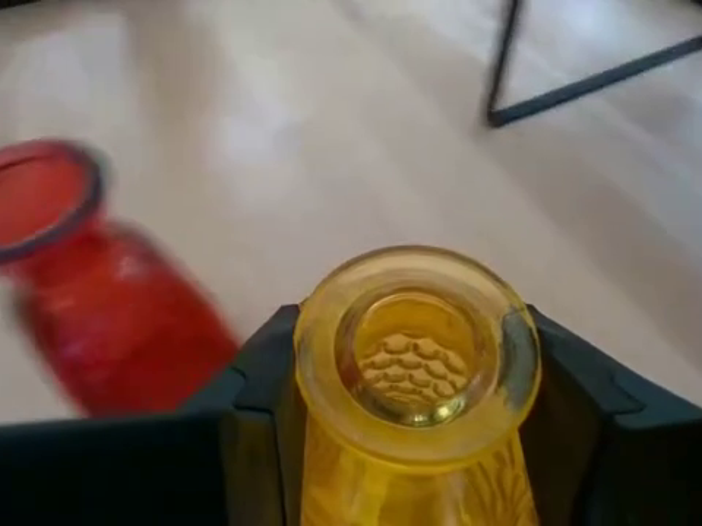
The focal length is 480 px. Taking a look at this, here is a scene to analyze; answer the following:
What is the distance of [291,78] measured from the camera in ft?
1.072

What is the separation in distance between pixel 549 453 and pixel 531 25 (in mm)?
359

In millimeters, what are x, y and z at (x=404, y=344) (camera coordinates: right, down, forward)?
(11, 17, 97)

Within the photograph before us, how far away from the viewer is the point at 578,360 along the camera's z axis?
0.078m

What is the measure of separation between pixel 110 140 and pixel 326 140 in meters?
0.136

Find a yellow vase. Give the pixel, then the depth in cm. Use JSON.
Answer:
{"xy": [416, 383], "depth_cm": 9.2}

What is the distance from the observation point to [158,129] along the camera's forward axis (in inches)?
11.80

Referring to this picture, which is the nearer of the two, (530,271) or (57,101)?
(530,271)

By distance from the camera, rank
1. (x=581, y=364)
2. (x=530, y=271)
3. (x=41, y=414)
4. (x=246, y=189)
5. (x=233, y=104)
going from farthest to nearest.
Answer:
(x=233, y=104) > (x=246, y=189) > (x=530, y=271) > (x=41, y=414) > (x=581, y=364)

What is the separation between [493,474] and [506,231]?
161 mm

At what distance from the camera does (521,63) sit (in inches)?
12.69

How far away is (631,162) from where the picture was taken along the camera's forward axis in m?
0.258

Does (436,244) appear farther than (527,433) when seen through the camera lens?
Yes

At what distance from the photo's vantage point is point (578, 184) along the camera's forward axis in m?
0.251

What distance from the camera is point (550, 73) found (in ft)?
1.027

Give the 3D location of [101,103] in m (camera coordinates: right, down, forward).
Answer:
(-0.169, -0.109, 0.321)

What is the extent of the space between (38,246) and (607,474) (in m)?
0.108

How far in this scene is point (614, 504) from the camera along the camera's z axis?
0.216 ft
